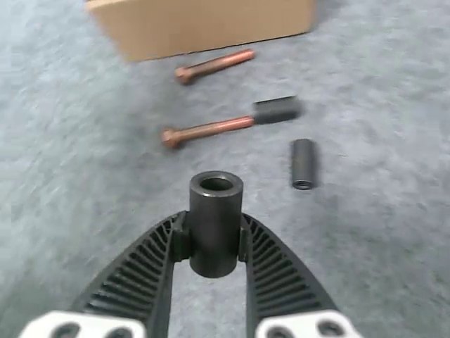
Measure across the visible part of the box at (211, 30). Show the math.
Physical size ≈ 18.3 cm
Edge pixels: (103, 30), (308, 30)
Apparent size = 308 - 103 = 205 px
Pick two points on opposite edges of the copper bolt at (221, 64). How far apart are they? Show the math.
Physical size ≈ 7.3 cm
Edge pixels: (177, 77), (253, 56)
Apparent size = sqrt((253 - 177)^2 + (77 - 56)^2) = 79 px
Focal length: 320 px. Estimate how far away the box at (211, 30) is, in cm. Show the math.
Distance = focal length * physical size / apparent size = 320 * 18.3 / 205 = 28.6 cm
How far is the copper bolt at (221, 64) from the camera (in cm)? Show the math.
Distance = focal length * physical size / apparent size = 320 * 7.3 / 79 = 29.6 cm
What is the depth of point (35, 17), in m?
0.38
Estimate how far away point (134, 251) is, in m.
0.10
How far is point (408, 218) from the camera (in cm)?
21.4
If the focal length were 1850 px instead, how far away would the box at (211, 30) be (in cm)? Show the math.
Distance = focal length * physical size / apparent size = 1850 * 18.3 / 205 = 165.1 cm
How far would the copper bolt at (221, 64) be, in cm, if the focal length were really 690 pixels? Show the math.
Distance = focal length * physical size / apparent size = 690 * 7.3 / 79 = 63.8 cm
